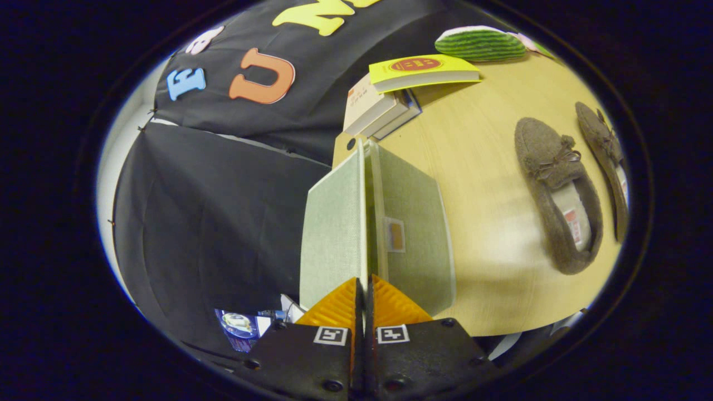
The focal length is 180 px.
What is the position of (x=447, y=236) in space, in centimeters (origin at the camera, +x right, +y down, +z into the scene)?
(14.1, 5.4, 27.6)

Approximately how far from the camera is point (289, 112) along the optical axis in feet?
2.369

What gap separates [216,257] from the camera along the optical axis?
2.331 ft

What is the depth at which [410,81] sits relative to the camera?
29.8cm

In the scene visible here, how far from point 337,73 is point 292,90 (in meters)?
0.221

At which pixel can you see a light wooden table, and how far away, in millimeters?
[484, 145], 259 millimeters

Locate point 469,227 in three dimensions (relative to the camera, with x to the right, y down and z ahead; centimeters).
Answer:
(17.4, 3.7, 25.9)

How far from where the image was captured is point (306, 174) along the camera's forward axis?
3.451ft

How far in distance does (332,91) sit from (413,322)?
853 mm

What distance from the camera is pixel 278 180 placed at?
3.132 feet

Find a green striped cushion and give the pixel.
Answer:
[482, 44]

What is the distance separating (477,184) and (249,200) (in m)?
0.999

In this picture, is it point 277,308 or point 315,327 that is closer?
point 315,327

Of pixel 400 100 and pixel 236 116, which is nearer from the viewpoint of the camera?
pixel 400 100

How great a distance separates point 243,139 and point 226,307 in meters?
1.145

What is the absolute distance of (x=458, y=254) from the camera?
0.264m

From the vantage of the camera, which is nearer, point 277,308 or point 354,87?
point 354,87

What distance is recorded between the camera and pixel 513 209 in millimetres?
202

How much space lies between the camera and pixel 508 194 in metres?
0.213
